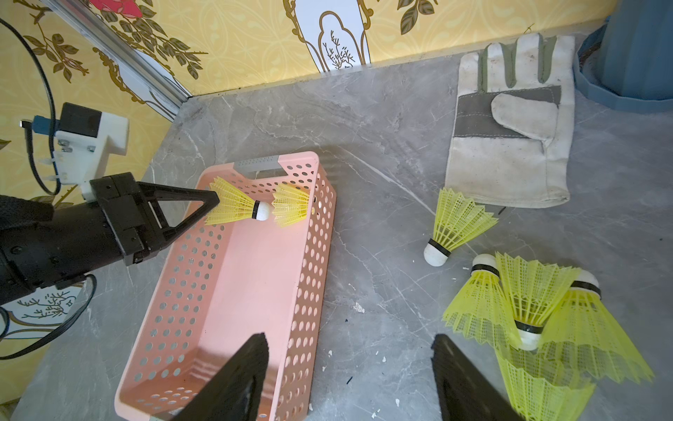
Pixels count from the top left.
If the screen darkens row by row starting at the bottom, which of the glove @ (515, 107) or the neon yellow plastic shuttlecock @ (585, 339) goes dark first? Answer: the neon yellow plastic shuttlecock
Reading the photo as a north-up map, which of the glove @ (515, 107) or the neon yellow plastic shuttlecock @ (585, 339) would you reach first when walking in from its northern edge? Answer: the glove
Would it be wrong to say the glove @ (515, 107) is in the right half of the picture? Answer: no
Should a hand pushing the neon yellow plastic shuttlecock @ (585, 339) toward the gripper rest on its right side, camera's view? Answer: yes
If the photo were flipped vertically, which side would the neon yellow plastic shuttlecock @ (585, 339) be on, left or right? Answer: right
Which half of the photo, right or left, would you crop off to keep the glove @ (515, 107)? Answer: left
